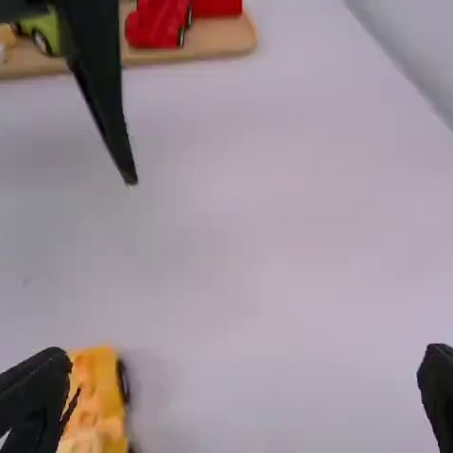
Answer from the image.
how much do we shift the wrist sideways to center the fingers on the green car @ (41, 28)
Report lengths in mm. No need to be exact. 206 millimetres to the left.
camera to the green car @ (41, 28) distance pls
Report lengths in mm. No need to be exact. 367 millimetres.
If I want the jaws centered on the green car @ (41, 28) vertically in the wrist view, how far up or down do I go (mm)? No need to be exact. 95 millimetres up.
